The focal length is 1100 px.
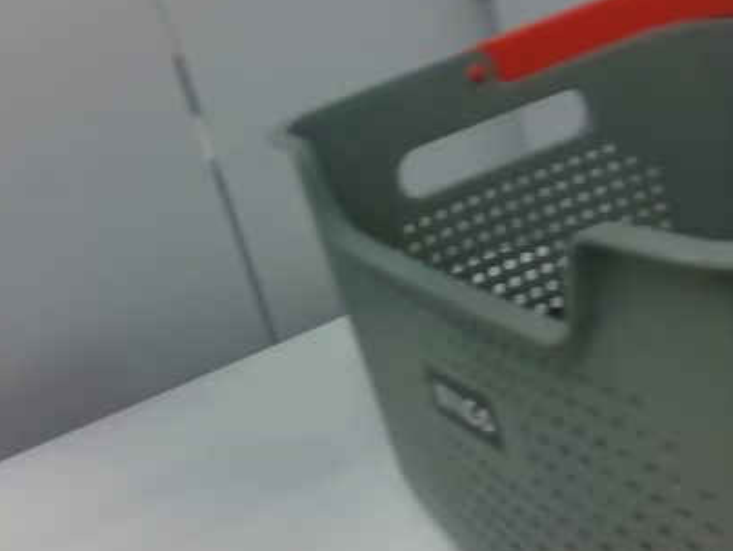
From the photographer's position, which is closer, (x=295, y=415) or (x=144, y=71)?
(x=295, y=415)

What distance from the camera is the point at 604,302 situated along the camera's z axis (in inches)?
11.06

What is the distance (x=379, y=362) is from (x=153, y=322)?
1.324 feet

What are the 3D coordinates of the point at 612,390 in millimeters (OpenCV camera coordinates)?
(66, 31, 299)

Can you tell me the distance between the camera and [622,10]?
1.897 ft

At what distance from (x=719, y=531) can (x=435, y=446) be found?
186mm

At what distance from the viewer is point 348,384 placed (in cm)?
69.8

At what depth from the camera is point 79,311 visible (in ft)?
2.762

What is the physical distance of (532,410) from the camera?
349mm

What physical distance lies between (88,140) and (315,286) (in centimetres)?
21.5

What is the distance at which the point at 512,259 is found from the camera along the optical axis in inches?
23.37

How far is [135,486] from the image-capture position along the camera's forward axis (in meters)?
0.648

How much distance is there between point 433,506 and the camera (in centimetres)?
51.1

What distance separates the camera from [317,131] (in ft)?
1.731

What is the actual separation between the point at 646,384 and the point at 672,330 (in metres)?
0.026

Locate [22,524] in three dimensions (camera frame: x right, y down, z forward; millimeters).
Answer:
(-202, 147, 641)

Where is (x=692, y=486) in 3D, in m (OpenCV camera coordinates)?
(0.083, 0.054, 0.286)

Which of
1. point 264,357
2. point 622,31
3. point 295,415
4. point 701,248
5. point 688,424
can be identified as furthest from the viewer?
point 264,357

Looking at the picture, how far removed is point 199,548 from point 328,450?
0.321 feet

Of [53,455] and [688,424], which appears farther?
[53,455]

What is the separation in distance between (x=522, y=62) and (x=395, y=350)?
0.626 ft

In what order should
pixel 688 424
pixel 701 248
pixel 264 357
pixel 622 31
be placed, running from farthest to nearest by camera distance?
pixel 264 357
pixel 622 31
pixel 688 424
pixel 701 248

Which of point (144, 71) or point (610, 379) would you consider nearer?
point (610, 379)
